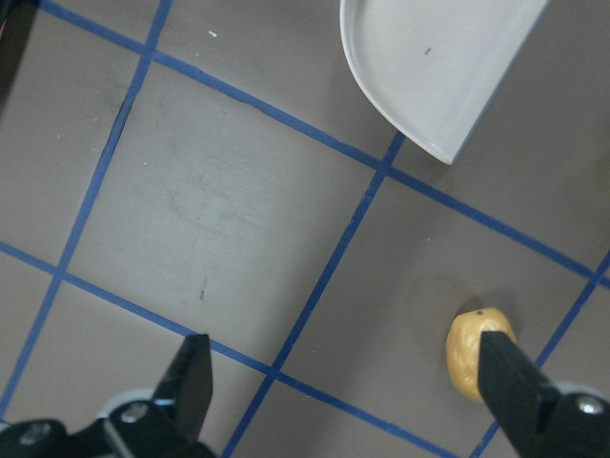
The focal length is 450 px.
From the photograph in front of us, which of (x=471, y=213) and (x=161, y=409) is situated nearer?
(x=161, y=409)

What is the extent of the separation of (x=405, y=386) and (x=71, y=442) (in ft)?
1.385

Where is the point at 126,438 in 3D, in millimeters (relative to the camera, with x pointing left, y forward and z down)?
(37, 87, 41)

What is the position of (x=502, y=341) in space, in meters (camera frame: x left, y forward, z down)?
(-0.056, 0.131, 0.033)

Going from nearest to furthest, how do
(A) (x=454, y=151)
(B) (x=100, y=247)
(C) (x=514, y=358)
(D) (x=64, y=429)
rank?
(D) (x=64, y=429), (C) (x=514, y=358), (A) (x=454, y=151), (B) (x=100, y=247)

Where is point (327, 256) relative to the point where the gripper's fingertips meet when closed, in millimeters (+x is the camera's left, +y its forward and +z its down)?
(-3, 281, -11)

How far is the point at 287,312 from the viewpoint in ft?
1.486

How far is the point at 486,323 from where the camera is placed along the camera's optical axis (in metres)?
0.406

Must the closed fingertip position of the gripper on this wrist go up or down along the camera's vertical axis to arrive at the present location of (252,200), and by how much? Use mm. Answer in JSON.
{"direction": "up", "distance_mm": 65}

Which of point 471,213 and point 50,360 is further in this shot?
point 50,360

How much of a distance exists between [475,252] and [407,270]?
0.068m

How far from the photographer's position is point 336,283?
0.446m

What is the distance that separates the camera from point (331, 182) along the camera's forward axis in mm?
425

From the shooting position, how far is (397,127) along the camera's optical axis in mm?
375

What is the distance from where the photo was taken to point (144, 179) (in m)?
0.427

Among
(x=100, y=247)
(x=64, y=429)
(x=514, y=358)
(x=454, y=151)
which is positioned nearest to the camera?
(x=64, y=429)

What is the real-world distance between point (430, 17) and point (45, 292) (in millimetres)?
455

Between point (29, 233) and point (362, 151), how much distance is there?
0.337 m

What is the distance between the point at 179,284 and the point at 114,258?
6.9 centimetres

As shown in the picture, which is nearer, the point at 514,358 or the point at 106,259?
the point at 514,358

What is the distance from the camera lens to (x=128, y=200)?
431mm

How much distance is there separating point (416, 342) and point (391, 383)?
53mm

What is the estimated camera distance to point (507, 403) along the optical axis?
12.2cm

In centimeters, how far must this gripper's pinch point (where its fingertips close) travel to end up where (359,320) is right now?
30.2

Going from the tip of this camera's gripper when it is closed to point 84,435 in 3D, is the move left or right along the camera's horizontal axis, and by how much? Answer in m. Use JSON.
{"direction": "left", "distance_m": 0.061}

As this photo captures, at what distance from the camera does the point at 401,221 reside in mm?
432

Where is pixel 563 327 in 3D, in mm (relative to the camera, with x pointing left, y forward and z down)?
(-256, 452, 102)
